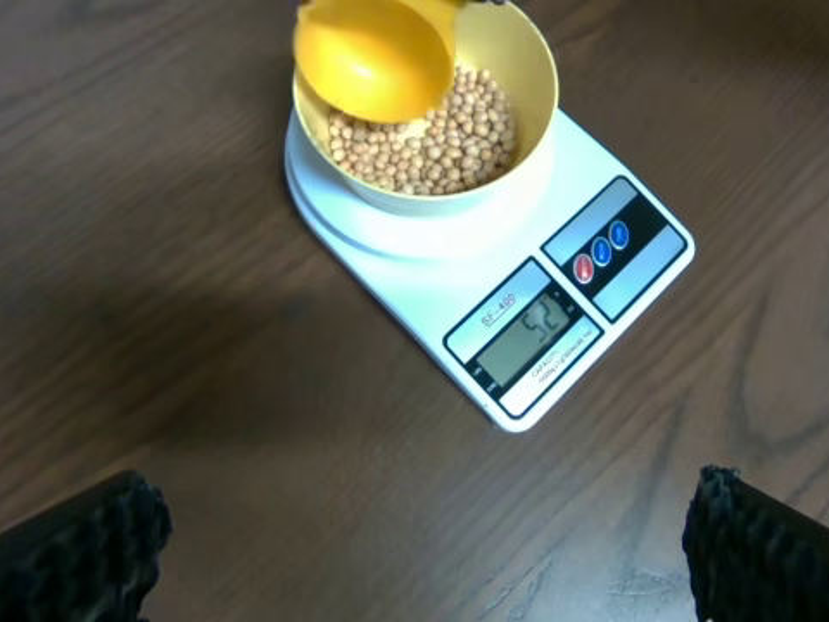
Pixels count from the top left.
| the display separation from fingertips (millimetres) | 201 |
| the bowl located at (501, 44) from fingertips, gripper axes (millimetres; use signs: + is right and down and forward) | (36, -69, 239) |
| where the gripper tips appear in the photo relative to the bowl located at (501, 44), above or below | below |
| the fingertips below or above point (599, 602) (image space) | above |
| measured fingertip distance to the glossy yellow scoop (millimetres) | 208 |
